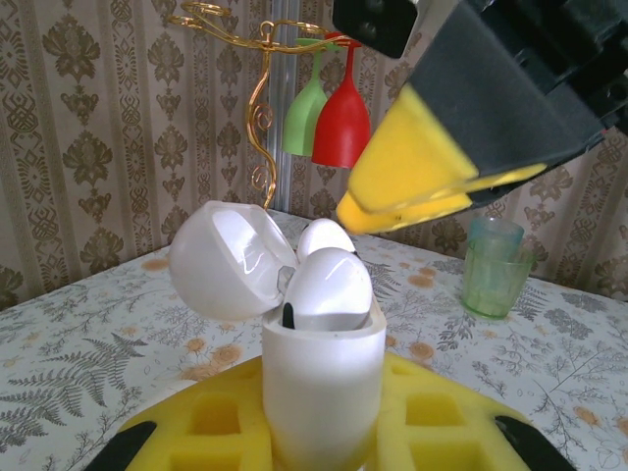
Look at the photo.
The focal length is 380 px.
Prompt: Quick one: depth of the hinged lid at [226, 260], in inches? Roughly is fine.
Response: 2 inches

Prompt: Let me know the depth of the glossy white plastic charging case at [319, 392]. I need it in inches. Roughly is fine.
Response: 2 inches

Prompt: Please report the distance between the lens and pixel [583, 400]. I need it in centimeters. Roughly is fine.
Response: 39 centimeters

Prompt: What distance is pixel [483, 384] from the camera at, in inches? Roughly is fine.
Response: 16 inches

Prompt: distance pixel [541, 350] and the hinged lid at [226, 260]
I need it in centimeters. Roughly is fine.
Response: 51 centimeters

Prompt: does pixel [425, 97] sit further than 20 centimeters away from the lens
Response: No

